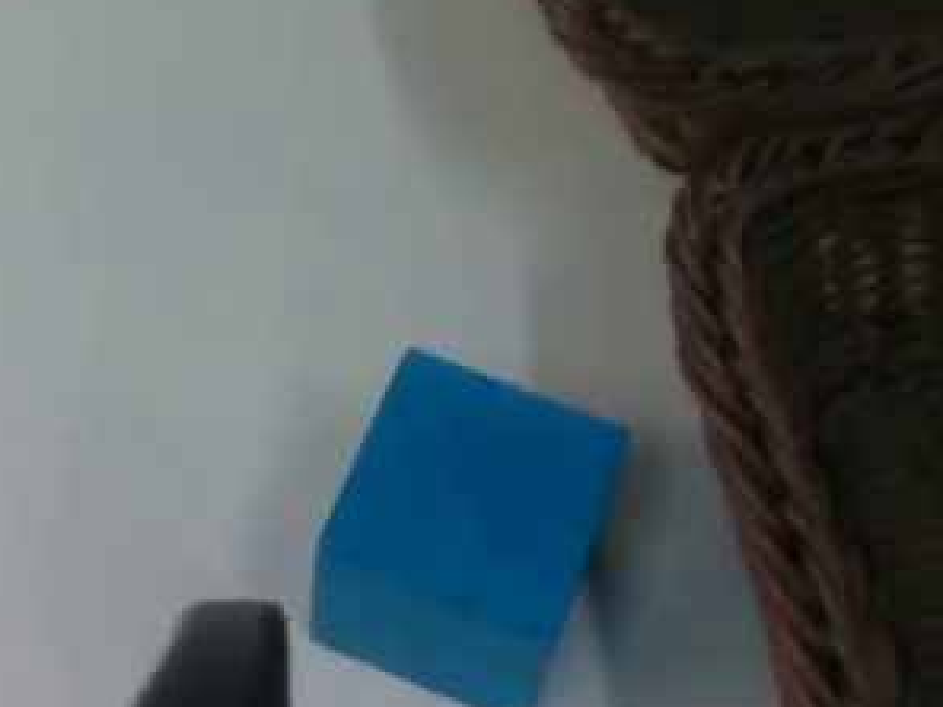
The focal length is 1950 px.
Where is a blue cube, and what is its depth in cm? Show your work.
Pixel: (473, 533)
Edge pixels: (406, 680), (519, 386)
Size in the image = sqrt((519 - 406)^2 + (680 - 386)^2) = 315 px
Actual size ≈ 6.6 cm
Distance from the camera = focal length * actual size / size in the image = 1950 * 6.6 / 315 = 40.9 cm
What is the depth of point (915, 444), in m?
0.432
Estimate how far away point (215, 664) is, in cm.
12.8
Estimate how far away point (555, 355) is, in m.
0.454
